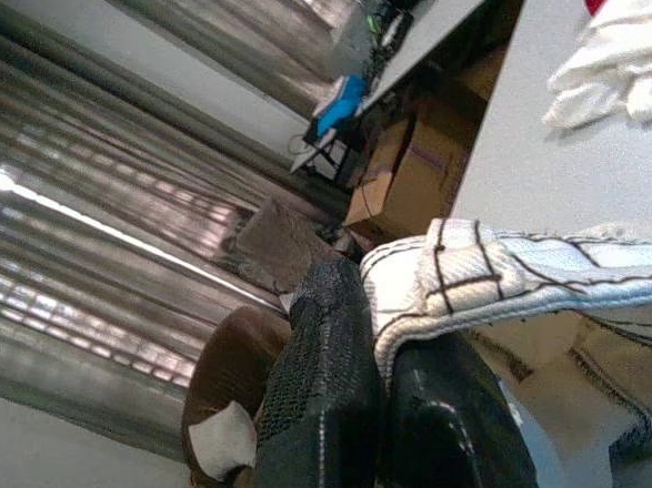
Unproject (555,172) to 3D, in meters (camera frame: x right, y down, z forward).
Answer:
(0.263, -0.082, 0.518)

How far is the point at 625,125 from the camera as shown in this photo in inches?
17.95

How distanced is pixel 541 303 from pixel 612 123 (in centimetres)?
50.8

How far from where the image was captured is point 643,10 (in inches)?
17.01

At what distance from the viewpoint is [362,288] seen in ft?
0.242

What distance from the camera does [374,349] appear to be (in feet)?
0.211

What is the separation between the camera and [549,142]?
1.812 feet

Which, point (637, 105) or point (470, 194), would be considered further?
point (470, 194)

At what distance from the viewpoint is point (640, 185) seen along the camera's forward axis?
406 mm

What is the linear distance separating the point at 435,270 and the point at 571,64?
544mm

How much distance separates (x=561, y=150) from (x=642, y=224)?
17.1cm

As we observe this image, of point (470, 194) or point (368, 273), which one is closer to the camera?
point (368, 273)

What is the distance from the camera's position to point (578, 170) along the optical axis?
19.13 inches

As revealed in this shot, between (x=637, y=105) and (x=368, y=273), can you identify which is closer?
(x=368, y=273)

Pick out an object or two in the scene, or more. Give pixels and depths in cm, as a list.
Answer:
- seamed hem [491,268]: 6.5 cm

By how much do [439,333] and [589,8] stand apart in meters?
0.671

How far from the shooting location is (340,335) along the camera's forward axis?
0.208 ft

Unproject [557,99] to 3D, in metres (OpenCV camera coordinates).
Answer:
(0.268, -0.168, 0.524)
